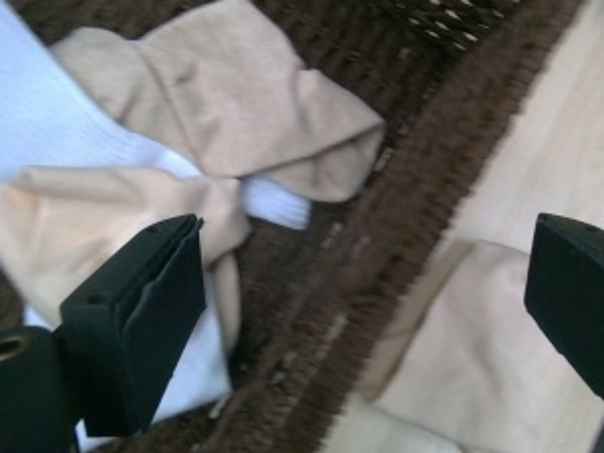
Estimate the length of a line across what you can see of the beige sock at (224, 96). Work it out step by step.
Physical size: about 7.3 cm
Endpoints: (177, 149), (281, 32)
Apparent size = sqrt((281 - 177)^2 + (149 - 32)^2) = 157 px
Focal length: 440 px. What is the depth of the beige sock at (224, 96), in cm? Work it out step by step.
Distance = focal length * physical size / apparent size = 440 * 7.3 / 157 = 20.5 cm
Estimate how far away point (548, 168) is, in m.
0.260
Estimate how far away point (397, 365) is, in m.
0.228
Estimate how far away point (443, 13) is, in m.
0.216
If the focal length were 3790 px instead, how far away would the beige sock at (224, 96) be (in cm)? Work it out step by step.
Distance = focal length * physical size / apparent size = 3790 * 7.3 / 157 = 176.2 cm
